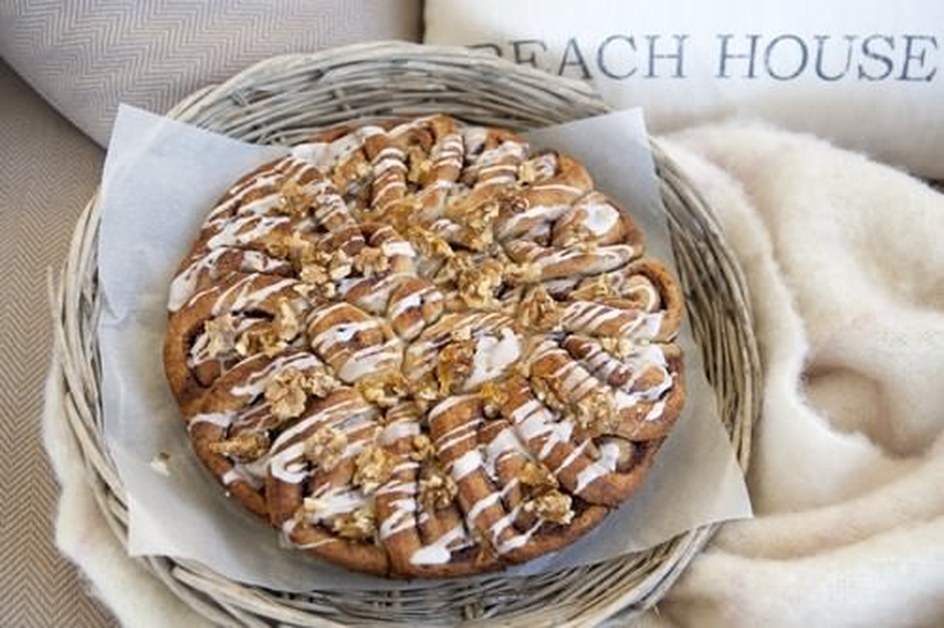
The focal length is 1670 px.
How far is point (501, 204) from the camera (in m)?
0.904
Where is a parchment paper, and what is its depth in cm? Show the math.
Pixel: (155, 429)
Opposite edges: (99, 327), (727, 440)
Span in pixels = sqrt((727 - 99)^2 + (440 - 327)^2) = 638 px
Real span ≈ 33.9 cm
Distance from the camera = focal length * real span / span in pixels = 1670 * 33.9 / 638 = 88.7 cm
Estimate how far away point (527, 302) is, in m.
0.879
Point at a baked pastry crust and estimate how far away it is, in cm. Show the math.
Pixel: (425, 349)
Opposite edges: (172, 315), (682, 383)
Span in pixels = sqrt((682 - 172)^2 + (383 - 315)^2) = 515 px
Real span ≈ 26.3 cm
Distance from the camera = focal length * real span / span in pixels = 1670 * 26.3 / 515 = 85.3 cm
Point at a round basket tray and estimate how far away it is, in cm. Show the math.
Pixel: (474, 100)
Opposite edges: (185, 100), (673, 576)
Span in pixels = sqrt((673 - 185)^2 + (576 - 100)^2) = 682 px
Real span ≈ 38.0 cm
Distance from the camera = focal length * real span / span in pixels = 1670 * 38.0 / 682 = 93.0 cm
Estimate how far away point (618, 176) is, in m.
0.975
